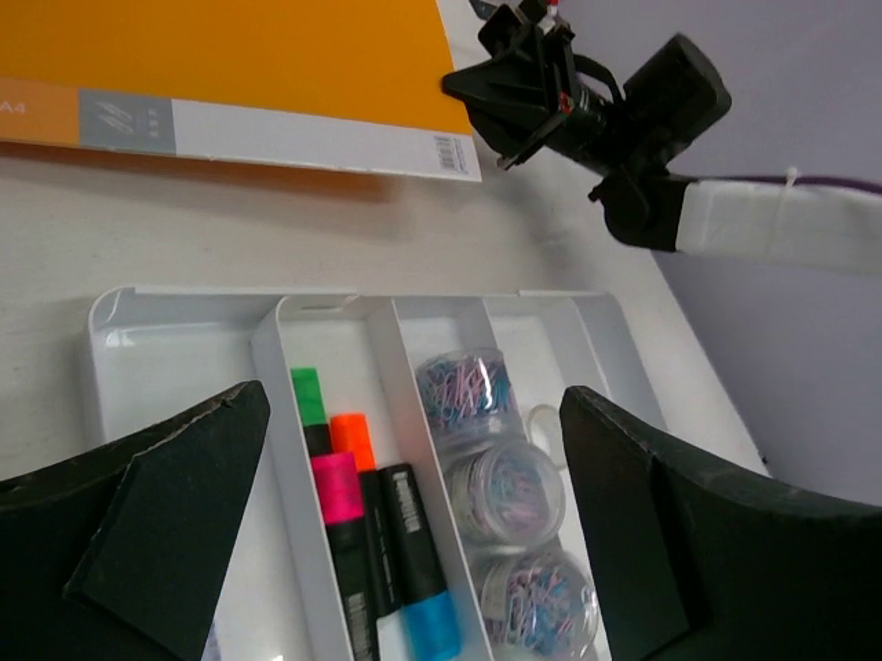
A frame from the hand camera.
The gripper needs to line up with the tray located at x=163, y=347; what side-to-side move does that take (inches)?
5.1 in to the left
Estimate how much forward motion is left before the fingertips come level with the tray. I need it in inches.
3.3 in
